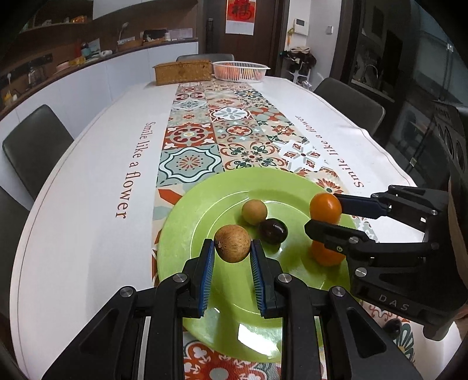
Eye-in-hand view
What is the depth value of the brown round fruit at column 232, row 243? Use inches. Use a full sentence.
From the viewpoint of this photo, the brown round fruit at column 232, row 243 is 4.4 inches away.
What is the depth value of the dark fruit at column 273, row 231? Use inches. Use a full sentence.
From the viewpoint of this photo, the dark fruit at column 273, row 231 is 6.6 inches away.
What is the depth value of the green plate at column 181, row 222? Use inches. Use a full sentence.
From the viewpoint of this photo, the green plate at column 181, row 222 is 7.0 inches away.
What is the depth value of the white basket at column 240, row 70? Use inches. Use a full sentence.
From the viewpoint of this photo, the white basket at column 240, row 70 is 24.7 inches away.
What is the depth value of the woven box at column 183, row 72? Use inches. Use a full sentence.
From the viewpoint of this photo, the woven box at column 183, row 72 is 24.3 inches away.
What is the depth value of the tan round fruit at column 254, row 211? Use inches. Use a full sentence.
From the viewpoint of this photo, the tan round fruit at column 254, row 211 is 7.1 inches away.
